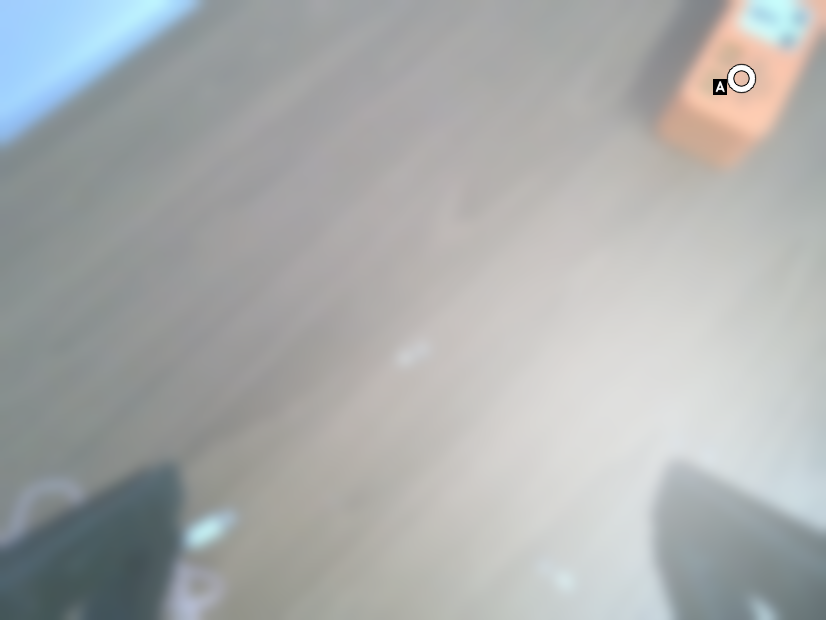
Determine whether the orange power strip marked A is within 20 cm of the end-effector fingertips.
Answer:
No.
